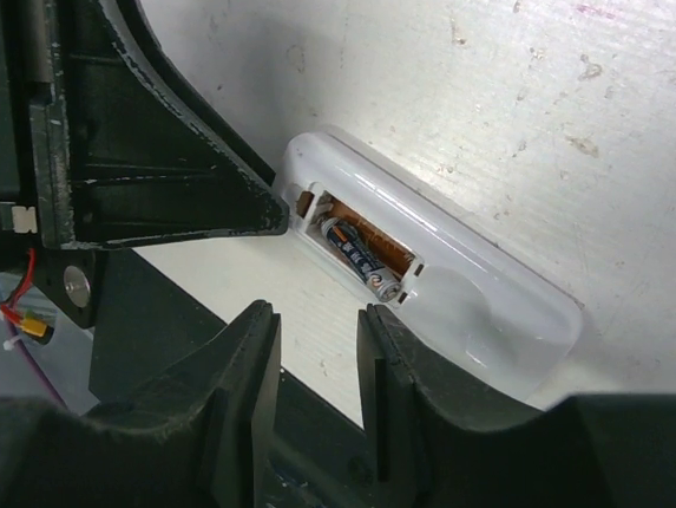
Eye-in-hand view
I'm wondering how far the spot at 570,197 is from the spot at 309,421. I need it in inches. Round it. Digits only. -> 7
I'm wondering how far the spot at 316,70 is from the spot at 627,285. I need it in inches. Round it. Digits only. -> 6
I'm wondering how far the spot at 409,482 is from the spot at 248,1. I need it in inches. Round it. Digits only. -> 9
